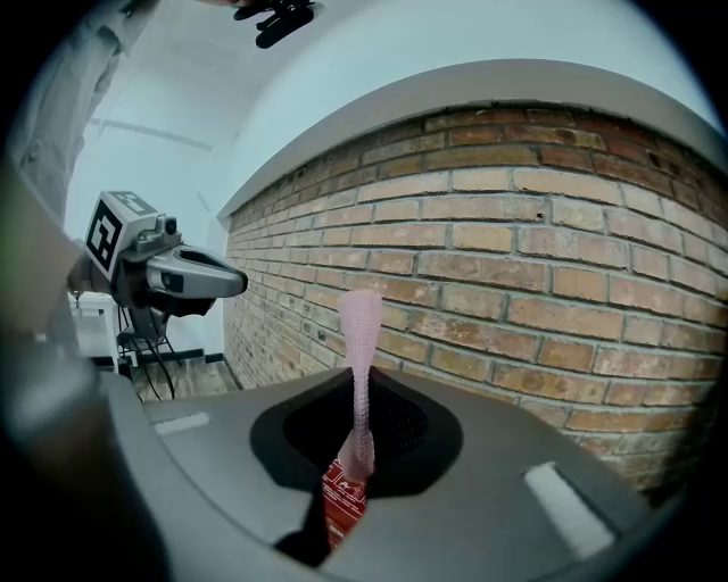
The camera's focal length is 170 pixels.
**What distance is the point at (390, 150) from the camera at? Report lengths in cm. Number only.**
37.8

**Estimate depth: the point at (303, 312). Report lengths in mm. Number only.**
561

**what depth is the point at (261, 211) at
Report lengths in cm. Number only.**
85.6

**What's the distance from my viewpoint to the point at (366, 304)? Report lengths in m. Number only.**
0.110

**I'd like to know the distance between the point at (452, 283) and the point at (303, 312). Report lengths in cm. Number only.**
46.4

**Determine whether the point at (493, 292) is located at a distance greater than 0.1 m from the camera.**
yep

